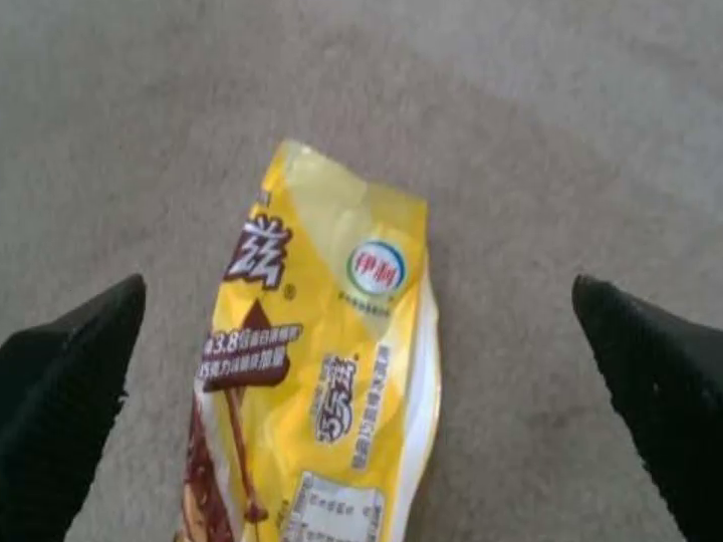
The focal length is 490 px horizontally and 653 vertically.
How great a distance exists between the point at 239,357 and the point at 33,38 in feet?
0.664

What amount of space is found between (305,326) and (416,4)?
0.503ft

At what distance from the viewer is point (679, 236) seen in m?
0.212

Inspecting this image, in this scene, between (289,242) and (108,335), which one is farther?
(289,242)

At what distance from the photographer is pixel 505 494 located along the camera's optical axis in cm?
17.7

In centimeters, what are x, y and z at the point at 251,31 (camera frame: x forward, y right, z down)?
(25.8, -5.8, -9.5)

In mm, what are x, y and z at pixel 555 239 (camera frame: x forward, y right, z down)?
(213, 80, -10)

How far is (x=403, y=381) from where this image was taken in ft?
0.572

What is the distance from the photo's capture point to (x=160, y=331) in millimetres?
201

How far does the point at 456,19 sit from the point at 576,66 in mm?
60

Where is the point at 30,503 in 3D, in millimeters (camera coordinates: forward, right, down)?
(72, -52, 28)

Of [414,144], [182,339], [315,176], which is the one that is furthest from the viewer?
[414,144]

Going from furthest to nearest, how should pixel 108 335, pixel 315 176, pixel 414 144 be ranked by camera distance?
1. pixel 414 144
2. pixel 315 176
3. pixel 108 335

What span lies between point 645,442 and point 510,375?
9.2 cm

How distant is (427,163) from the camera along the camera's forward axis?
228 mm

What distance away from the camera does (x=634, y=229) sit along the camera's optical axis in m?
0.213

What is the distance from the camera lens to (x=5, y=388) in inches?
2.96

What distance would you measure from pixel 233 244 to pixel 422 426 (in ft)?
0.331

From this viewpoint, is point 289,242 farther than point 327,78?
No

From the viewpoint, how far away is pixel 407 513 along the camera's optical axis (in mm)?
160

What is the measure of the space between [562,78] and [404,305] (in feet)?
0.418

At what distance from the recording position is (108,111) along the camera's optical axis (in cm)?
24.1
